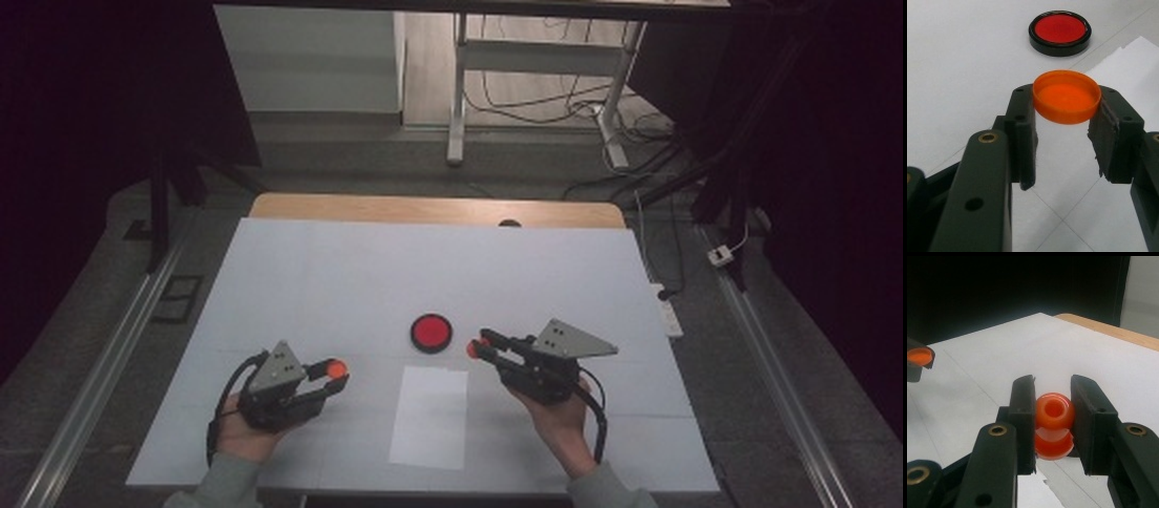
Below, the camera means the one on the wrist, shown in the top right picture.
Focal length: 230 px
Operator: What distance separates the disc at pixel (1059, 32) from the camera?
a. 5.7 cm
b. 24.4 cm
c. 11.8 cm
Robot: b.
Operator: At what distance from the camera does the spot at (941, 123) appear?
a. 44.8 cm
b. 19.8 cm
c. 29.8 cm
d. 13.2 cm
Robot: b.
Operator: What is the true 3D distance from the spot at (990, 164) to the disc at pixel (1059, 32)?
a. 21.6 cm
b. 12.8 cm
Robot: a.
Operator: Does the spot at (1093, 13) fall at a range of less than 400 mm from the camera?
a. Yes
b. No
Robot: a.
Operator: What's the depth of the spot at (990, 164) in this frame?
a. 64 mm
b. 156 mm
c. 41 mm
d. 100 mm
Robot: a.
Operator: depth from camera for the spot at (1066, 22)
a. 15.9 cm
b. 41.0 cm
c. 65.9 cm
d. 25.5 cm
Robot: d.
